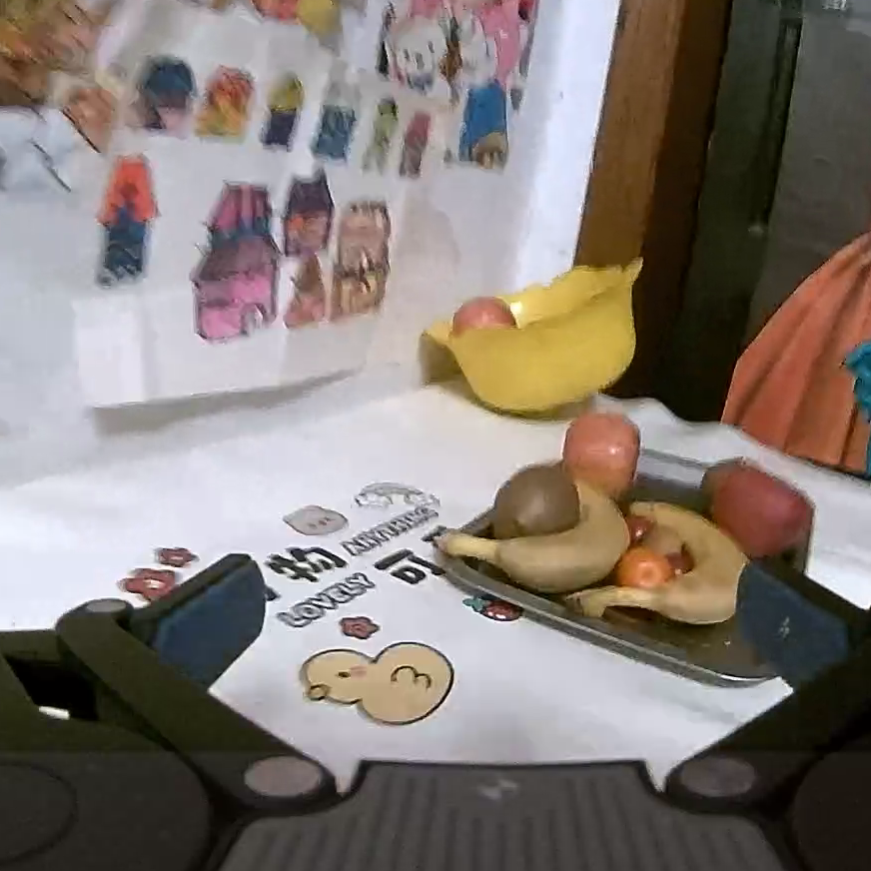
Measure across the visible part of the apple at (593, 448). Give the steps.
True span ≈ 5.4 cm
Endpoints: (565, 440), (637, 462)
Span in the image = √((637 - 565)² + (462 - 440)²) = 75 px
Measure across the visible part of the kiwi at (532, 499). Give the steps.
True span ≈ 5.1 cm
Endpoints: (493, 504), (578, 495)
Span in the image = √((578 - 493)² + (504 - 495)²) = 85 px
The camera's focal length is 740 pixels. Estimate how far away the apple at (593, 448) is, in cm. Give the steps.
Distance from the camera = focal length × true span / span in the image = 740 × 5.4 / 75 = 53.3 cm
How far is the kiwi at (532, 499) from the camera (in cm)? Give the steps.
Distance from the camera = focal length × true span / span in the image = 740 × 5.1 / 85 = 44.4 cm
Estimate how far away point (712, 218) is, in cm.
100.9
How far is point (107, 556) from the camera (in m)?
0.340
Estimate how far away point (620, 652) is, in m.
0.357
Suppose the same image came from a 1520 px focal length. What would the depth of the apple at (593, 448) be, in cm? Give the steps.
Distance from the camera = focal length × true span / span in the image = 1520 × 5.4 / 75 = 109.4 cm
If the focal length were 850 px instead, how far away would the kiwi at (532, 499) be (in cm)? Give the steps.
Distance from the camera = focal length × true span / span in the image = 850 × 5.1 / 85 = 51.0 cm
